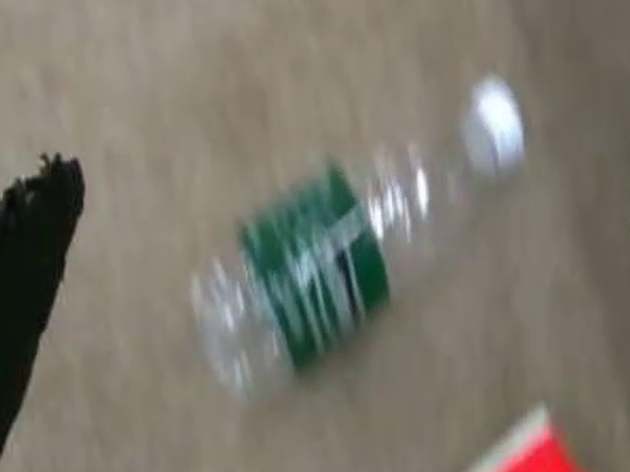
The camera is separated from point <307, 269> by 12.9 in.
The distance from the camera to point <140, 324> is 15.4 in.
The distance between the lens and point <0, 141> is 17.6 in.
The Euclidean distance from point <119, 226> to point <460, 41> measures 9.0 in.
The estimated depth of point <323, 255> from the camera is 13.0 in.
Going straight from point <307, 269> to point <140, 324> covers 4.6 in.
Relative to the camera, point <119, 226> sits at a depth of 16.3 in.
